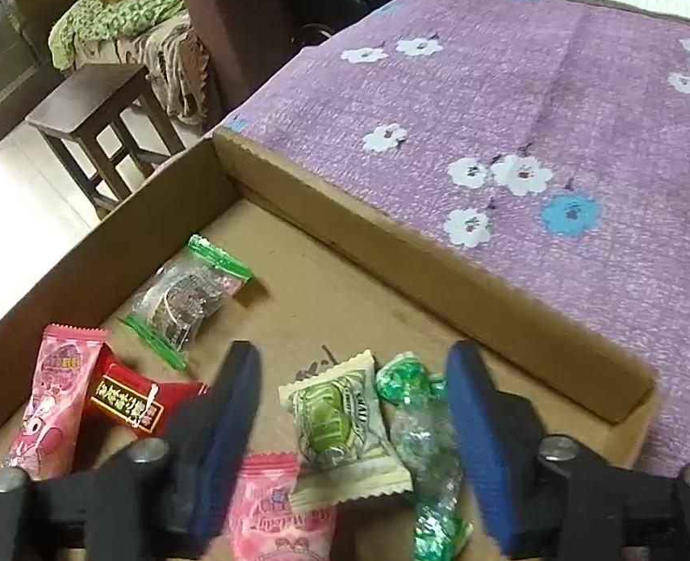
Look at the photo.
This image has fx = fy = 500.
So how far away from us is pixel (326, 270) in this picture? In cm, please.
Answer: 19.6 cm.
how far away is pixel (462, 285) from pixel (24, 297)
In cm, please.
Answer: roughly 17.6 cm
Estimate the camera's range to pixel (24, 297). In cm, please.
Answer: Around 18.1 cm.
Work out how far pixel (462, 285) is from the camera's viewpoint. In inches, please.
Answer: Its depth is about 5.7 in.
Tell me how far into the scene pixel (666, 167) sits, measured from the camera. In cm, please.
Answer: Its depth is about 18.3 cm.
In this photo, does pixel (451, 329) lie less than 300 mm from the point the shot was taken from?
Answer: Yes.
